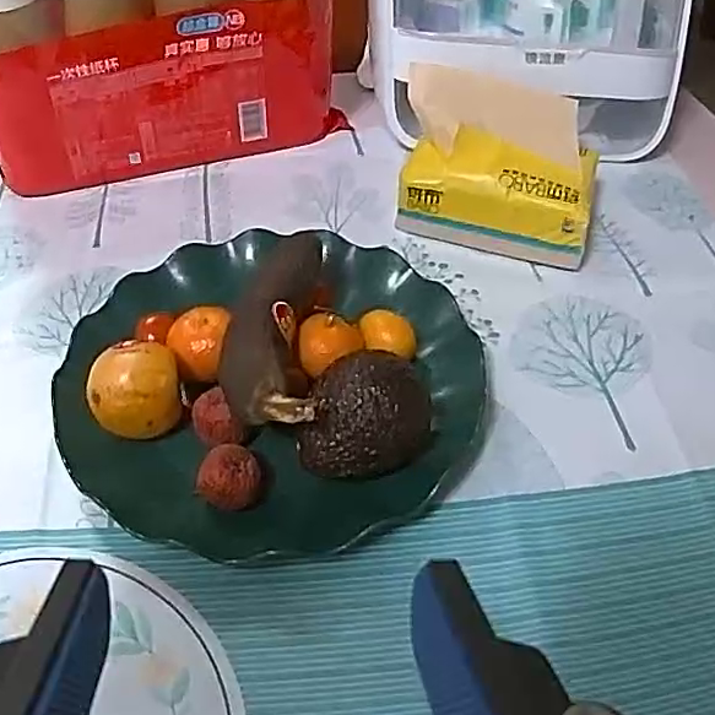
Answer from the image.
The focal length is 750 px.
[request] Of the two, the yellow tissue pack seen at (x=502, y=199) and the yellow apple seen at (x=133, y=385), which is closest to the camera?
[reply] the yellow apple
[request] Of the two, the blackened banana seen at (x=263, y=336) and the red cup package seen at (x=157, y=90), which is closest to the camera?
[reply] the blackened banana
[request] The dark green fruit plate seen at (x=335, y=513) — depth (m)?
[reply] 0.366 metres
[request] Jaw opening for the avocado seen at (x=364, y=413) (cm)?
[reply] 7.1 centimetres
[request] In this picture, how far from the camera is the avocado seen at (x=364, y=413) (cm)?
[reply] 35.1 centimetres
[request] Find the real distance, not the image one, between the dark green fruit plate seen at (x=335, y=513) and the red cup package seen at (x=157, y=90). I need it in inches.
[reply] 14.0 inches
